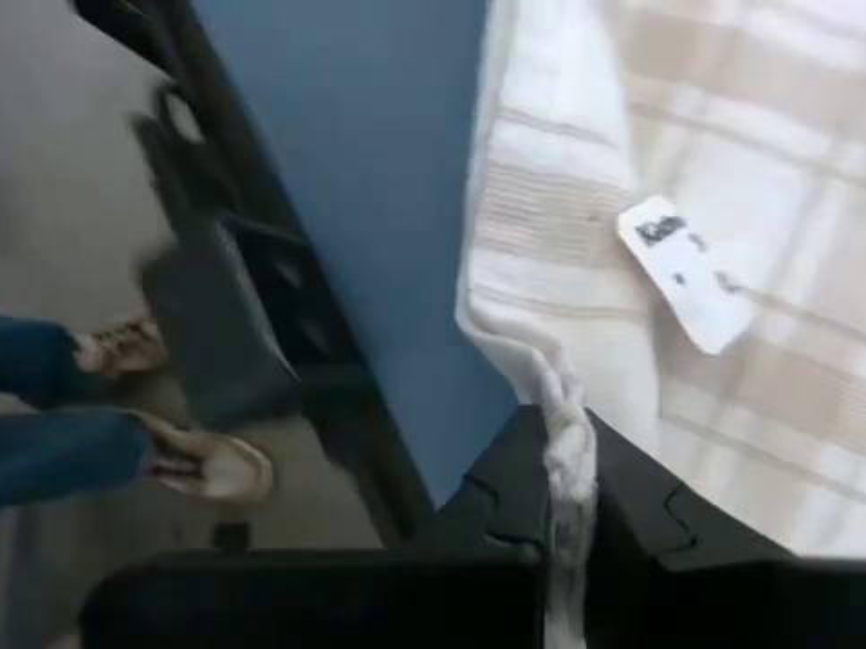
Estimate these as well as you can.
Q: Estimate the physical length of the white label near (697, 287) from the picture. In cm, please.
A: ~4.4 cm.
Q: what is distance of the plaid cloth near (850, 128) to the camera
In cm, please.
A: ~16.2 cm.
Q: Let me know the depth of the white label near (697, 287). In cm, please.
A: ~15.4 cm.
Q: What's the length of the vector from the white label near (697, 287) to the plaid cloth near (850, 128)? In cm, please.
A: ~6.5 cm.
